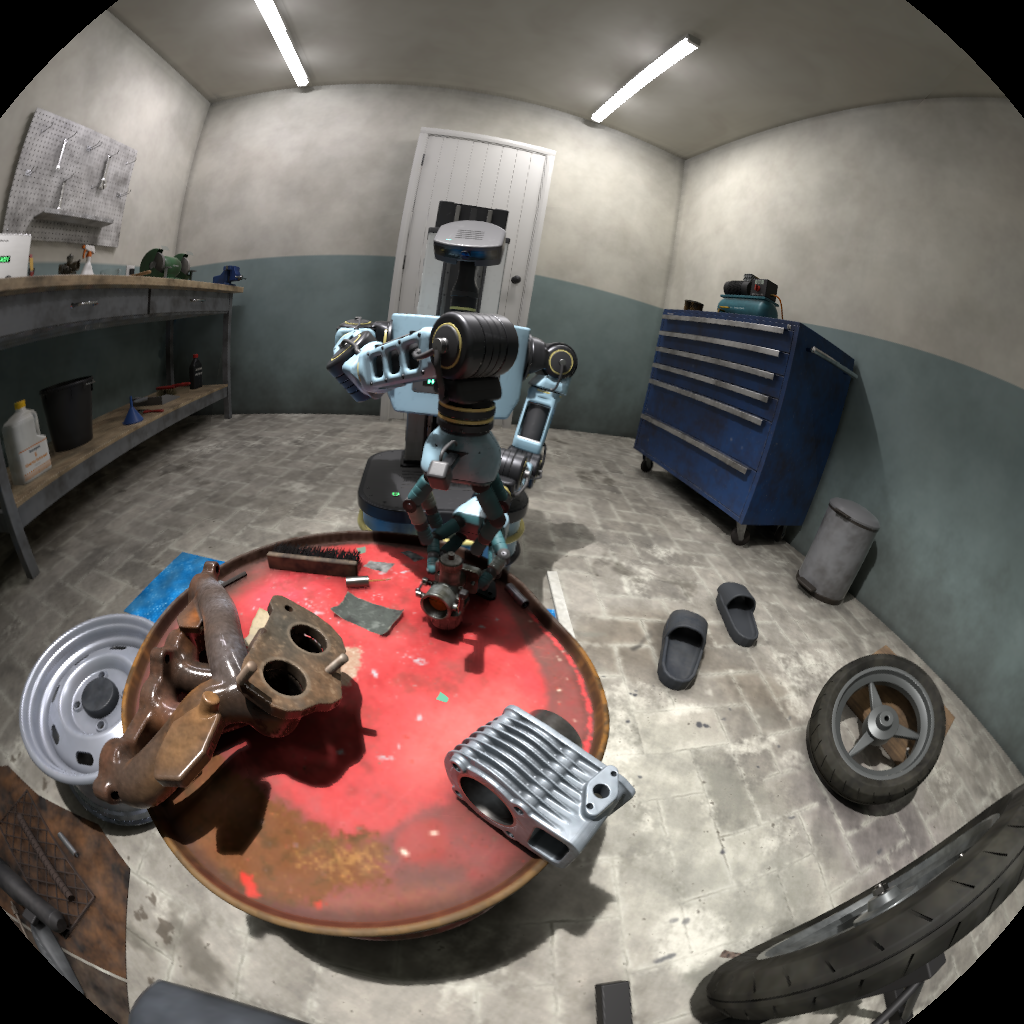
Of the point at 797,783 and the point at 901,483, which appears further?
the point at 901,483

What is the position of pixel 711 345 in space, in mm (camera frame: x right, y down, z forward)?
(926, -772, 1530)

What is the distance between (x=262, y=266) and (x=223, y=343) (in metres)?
0.573

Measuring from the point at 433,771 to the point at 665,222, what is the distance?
11.153ft

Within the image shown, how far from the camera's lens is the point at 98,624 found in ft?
1.380

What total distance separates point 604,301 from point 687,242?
84.3 cm

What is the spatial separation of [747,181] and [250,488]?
3259 mm

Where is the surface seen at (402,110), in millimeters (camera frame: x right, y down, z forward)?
(-729, -2674, 1522)

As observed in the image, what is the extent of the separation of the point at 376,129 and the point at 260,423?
2147 mm

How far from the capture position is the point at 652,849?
1.418 ft

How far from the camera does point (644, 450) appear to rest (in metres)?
2.104

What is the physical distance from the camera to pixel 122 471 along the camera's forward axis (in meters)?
1.228

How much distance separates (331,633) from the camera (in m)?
0.351

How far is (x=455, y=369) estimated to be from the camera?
0.335 meters

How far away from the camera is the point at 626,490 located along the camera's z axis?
189.9cm

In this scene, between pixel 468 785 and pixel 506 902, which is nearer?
pixel 468 785

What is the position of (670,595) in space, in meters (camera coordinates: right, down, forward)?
(0.489, 0.258, 1.115)

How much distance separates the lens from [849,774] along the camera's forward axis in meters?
0.443

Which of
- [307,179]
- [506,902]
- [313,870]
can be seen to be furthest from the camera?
[307,179]

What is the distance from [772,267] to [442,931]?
277.3 centimetres

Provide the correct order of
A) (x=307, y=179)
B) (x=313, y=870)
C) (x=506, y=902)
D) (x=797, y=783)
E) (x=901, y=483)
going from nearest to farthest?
(x=313, y=870) → (x=506, y=902) → (x=797, y=783) → (x=901, y=483) → (x=307, y=179)

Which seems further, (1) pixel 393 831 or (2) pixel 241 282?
(2) pixel 241 282

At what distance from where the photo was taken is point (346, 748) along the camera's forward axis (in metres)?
0.307
